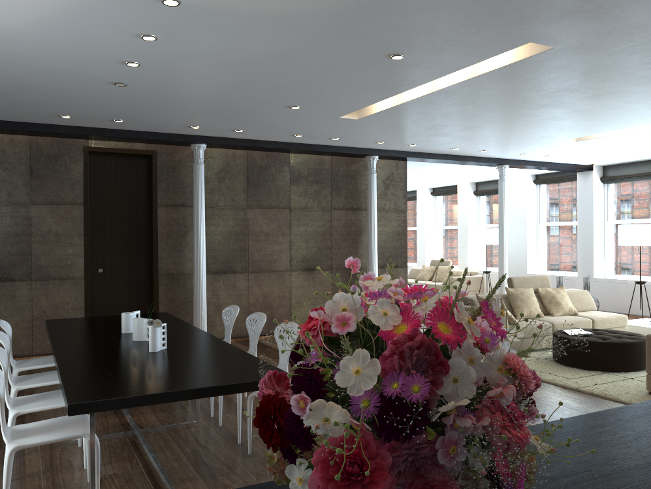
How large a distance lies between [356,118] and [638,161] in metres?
7.18

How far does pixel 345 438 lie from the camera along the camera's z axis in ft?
2.88

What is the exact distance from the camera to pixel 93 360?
12.5ft

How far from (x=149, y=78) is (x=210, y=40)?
1233 millimetres

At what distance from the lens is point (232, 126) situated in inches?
298

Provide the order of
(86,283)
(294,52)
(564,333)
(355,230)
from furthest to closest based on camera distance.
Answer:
(355,230) → (86,283) → (564,333) → (294,52)

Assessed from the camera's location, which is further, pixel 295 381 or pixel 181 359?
pixel 181 359

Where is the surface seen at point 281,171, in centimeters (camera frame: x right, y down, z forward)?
(-70, -116, 924)

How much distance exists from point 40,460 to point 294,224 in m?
5.83

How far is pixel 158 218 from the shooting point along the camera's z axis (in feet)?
27.4

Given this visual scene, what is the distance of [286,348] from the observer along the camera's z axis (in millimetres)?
4649

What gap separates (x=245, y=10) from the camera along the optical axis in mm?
3728

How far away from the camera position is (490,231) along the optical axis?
13.2 meters

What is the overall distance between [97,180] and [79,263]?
121 centimetres

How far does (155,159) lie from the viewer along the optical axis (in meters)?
8.32

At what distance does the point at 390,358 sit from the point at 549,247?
13.6 m

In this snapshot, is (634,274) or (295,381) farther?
(634,274)

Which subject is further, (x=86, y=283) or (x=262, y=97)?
(x=86, y=283)

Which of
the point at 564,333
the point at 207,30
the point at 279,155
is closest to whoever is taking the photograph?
the point at 207,30

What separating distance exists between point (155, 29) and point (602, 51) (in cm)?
345

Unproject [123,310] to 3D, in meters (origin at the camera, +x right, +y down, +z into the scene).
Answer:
(-2.92, 0.96, 8.36)

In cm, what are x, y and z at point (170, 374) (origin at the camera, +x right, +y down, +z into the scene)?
(-90, 76, 338)

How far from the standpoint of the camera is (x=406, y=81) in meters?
5.46
